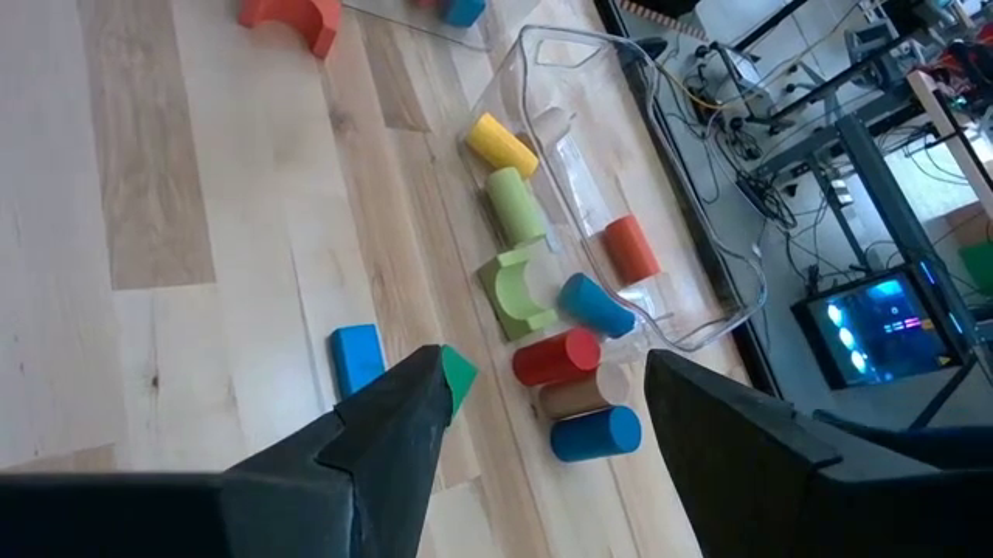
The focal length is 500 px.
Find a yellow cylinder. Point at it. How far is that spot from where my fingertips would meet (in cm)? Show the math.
Where the fingertips would meet: pixel (552, 367), depth ≈ 10.9 cm
Yellow cylinder: pixel (491, 140), depth ≈ 40.3 cm
Forward = object depth - fingertip depth = 40.3 - 10.9 = 29.4 cm
Right of the fingertips ≈ -2.1 cm
Down from the fingertips ≈ -13.3 cm
Straight-line distance = sqrt(forward^2 + right^2 + down^2) = sqrt(29.4^2 + (-2.1)^2 + (-13.3)^2) = 32.3 cm
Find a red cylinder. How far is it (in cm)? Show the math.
Pixel: (560, 358)
Edges: (549, 338), (565, 379)
Span in the image = sqrt((565 - 549)^2 + (379 - 338)^2) = 44 px
Physical span ≈ 3.0 cm
Depth = focal length * physical span / span in the image = 500 * 3.0 / 44 = 34.1 cm
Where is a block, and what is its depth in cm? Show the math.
Pixel: (525, 318)
Edges: (497, 256), (534, 331)
Span in the image = sqrt((534 - 497)^2 + (331 - 256)^2) = 84 px
Physical span ≈ 6.0 cm
Depth = focal length * physical span / span in the image = 500 * 6.0 / 84 = 35.7 cm
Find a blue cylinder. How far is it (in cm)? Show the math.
Pixel: (598, 434)
Edges: (592, 414), (600, 458)
Span in the image = sqrt((600 - 592)^2 + (458 - 414)^2) = 45 px
Physical span ≈ 3.0 cm
Depth = focal length * physical span / span in the image = 500 * 3.0 / 45 = 33.3 cm
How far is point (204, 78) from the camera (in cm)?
31.1
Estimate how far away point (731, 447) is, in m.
0.074
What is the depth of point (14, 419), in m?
0.208
